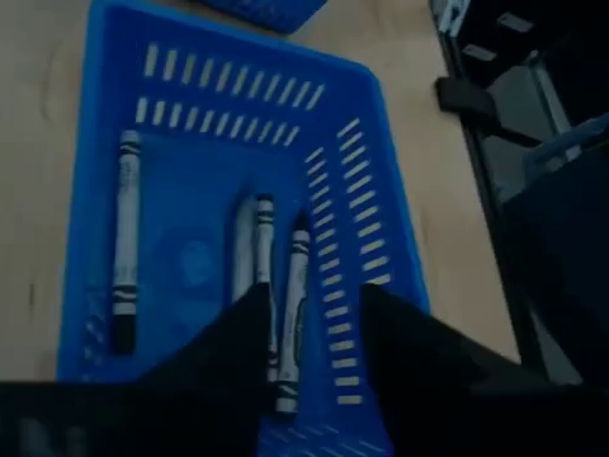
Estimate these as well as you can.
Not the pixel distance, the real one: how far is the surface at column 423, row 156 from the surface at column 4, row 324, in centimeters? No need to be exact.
roughly 24cm
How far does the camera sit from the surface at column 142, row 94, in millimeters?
roughly 162mm
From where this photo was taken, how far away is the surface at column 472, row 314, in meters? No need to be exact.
roughly 0.24m
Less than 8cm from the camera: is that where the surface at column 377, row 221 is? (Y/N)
N
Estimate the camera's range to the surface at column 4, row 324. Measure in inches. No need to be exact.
roughly 5in
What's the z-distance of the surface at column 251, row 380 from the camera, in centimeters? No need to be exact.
roughly 7cm
